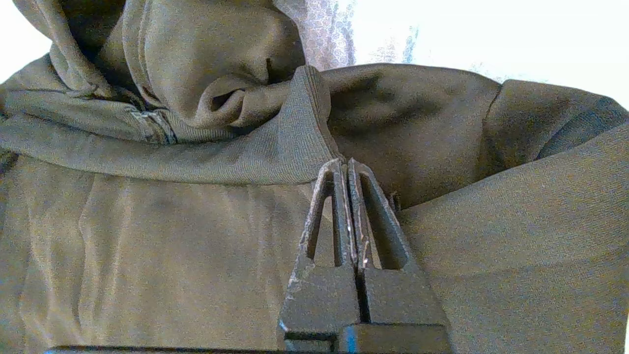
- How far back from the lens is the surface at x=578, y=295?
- Approximately 14.0 cm.
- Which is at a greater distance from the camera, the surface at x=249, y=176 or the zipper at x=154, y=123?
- The zipper at x=154, y=123 is farther.
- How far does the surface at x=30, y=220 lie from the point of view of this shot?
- 31.4 cm, roughly.
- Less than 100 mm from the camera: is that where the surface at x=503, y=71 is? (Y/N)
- N.
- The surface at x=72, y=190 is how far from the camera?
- Depth: 29.9 cm.
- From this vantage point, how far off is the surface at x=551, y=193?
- Approximately 14.0 cm.
